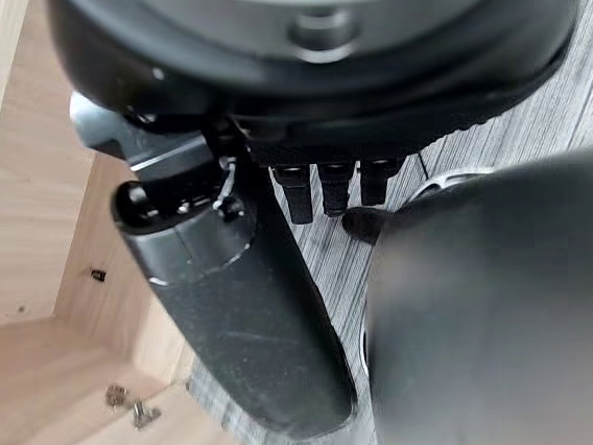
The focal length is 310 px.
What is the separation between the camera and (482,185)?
0.088 metres

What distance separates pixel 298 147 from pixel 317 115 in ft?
0.047

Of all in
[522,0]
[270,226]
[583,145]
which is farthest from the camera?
[583,145]

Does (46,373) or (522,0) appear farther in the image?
(46,373)

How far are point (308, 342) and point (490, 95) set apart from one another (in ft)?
0.209

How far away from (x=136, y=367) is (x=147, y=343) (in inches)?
2.02

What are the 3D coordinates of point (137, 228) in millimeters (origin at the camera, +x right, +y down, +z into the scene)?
(-31, 1, 62)

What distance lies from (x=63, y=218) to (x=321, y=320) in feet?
2.113

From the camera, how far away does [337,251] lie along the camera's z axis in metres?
0.564

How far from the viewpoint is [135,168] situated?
0.204 feet

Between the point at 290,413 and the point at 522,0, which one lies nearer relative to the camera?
the point at 522,0

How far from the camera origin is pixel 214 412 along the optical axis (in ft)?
1.906

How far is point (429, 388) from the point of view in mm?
80

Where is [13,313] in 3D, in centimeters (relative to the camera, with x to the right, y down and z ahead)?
(-48.4, 15.7, 53.5)

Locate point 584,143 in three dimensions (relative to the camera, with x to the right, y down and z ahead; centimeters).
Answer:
(42.5, -11.6, 46.6)

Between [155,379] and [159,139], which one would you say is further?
[155,379]

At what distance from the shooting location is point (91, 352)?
0.552 meters

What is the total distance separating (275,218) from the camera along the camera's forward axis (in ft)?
0.236

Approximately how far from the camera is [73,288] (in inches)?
23.66

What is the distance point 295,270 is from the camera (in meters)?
0.074

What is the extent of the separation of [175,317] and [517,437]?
0.241 ft

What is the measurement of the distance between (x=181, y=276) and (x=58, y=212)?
2.068 ft

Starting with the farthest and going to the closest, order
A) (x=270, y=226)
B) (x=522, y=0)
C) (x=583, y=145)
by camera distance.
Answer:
1. (x=583, y=145)
2. (x=270, y=226)
3. (x=522, y=0)
